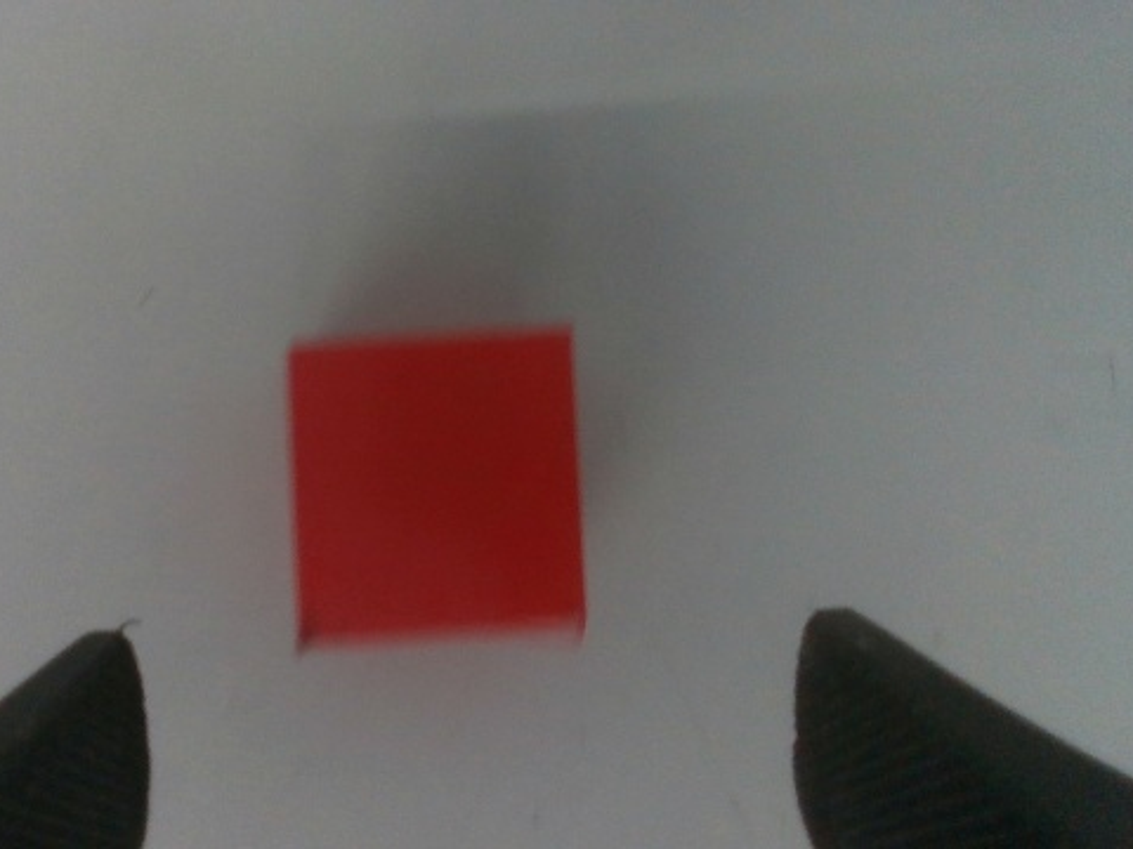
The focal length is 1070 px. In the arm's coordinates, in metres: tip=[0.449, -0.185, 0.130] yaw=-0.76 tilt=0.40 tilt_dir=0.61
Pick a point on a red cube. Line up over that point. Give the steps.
Red cube: at (433, 432)
Where the gripper would land: (442, 606)
Offset right in the picture ≈ 0.000 m
Offset up in the picture ≈ 0.029 m
Picture right, in the arm's axes = (cos(yaw), sin(yaw)) = (cos(-0.76), sin(-0.76)) = (0.725, -0.689)
Picture up, in the arm's axes = (-sin(yaw), cos(yaw)) = (0.689, 0.725)
Move = offset right × picture right + offset up × picture up = 0.000 × (0.725, -0.689) + 0.029 × (0.689, 0.725) = (0.020, 0.021) m
New position = tip + move = (0.449, -0.185) + (0.020, 0.021) = (0.469, -0.164) m
Length of the move = √(0.020² + 0.021²) = 0.029 m
Lined up to begin with (within 0.02 m)? 0.029 ≥ 0.02, so no
